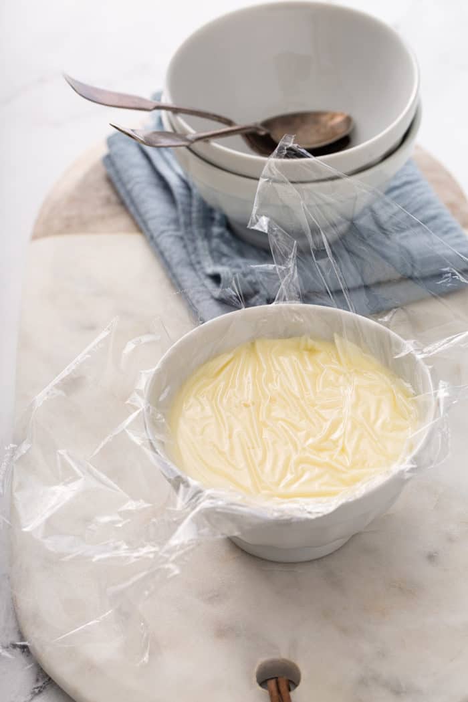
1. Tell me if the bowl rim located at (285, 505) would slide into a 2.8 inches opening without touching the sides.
no
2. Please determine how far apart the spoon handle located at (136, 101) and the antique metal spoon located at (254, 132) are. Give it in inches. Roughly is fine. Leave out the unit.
3
